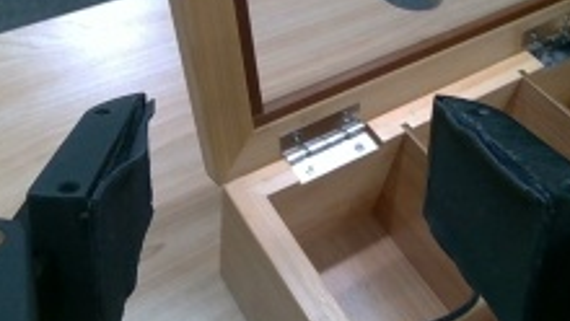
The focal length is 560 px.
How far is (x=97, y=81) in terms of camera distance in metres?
0.331

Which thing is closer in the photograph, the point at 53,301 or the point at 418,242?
the point at 53,301

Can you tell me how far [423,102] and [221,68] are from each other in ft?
0.322

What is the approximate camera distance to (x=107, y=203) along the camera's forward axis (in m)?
0.073

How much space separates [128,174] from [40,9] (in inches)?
56.12

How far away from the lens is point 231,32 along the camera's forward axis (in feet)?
0.606

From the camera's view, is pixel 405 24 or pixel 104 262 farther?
pixel 405 24

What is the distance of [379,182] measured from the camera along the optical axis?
26.0 cm

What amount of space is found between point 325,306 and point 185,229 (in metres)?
0.112

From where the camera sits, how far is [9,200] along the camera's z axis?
0.911ft

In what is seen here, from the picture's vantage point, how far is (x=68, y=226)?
0.227 feet

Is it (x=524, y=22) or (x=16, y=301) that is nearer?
(x=16, y=301)

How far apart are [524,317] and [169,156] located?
24.6cm

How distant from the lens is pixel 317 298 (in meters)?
0.188

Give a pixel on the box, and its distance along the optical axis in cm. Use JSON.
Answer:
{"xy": [262, 273], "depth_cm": 20.7}

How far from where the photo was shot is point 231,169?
0.212 meters

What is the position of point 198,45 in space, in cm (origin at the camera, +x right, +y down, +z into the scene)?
(-2.9, -3.8, 18.1)

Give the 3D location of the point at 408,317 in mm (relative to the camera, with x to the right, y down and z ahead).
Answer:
(54, 68, 261)
